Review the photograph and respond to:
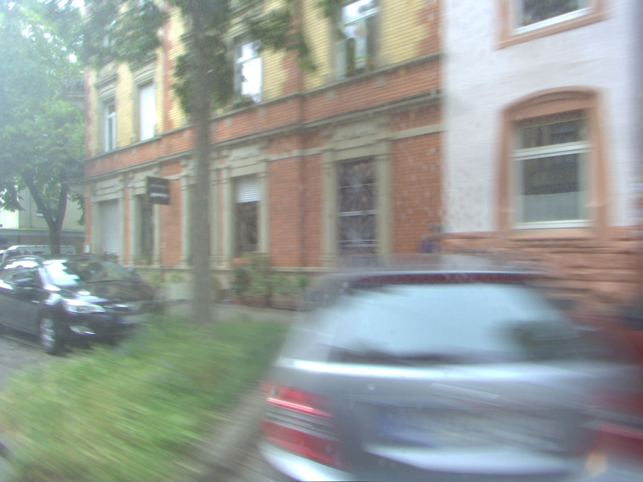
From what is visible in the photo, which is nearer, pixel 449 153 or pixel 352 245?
pixel 449 153

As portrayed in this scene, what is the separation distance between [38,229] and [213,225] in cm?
3468

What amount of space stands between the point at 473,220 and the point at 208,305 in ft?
16.5

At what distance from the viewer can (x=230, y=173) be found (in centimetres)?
1117

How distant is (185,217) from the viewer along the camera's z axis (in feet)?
40.5

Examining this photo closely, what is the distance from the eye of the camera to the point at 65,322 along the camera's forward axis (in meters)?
5.99

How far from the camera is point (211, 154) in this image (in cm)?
502

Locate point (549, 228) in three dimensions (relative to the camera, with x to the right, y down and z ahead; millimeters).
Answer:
(4003, -212, 6798)

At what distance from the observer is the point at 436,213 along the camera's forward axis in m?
7.78

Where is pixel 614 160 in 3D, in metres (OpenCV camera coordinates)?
(4.63, -1.22, 6.12)

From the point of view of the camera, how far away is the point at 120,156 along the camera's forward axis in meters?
15.1

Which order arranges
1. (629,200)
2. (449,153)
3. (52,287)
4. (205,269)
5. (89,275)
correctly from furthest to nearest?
(89,275) > (449,153) > (52,287) > (629,200) > (205,269)

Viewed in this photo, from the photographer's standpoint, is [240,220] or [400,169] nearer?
[400,169]

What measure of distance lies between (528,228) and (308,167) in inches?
200

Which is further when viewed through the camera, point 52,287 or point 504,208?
point 504,208

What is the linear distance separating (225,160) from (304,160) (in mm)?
2782

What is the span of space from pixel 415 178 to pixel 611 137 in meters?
3.29

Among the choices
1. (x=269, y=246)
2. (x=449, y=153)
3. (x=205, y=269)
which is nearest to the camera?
(x=205, y=269)

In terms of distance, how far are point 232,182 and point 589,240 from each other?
8589 mm

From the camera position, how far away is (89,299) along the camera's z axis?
20.0 ft

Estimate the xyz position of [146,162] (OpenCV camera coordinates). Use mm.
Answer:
(-5941, -2575, 13680)

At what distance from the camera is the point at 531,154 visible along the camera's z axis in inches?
277

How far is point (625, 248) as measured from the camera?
19.6 ft
